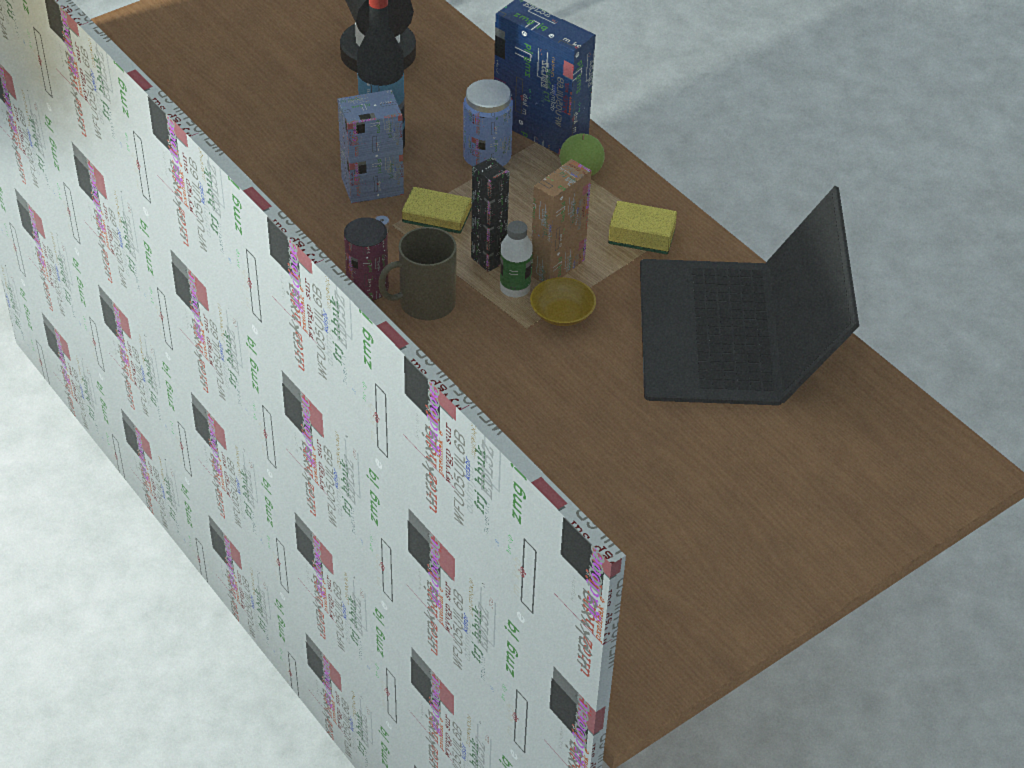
From the mug located at (424, 274), how far is the bowl located at (563, 301) (feet)? Return JSON.
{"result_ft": 0.8}
Less than 19 ft from the camera: is that where the jar located at (487, 122) is? Return JSON.
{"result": true}
From where this photo was taken, how far away is the box located at (544, 72) (feet)? Return JSON.
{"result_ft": 10.0}
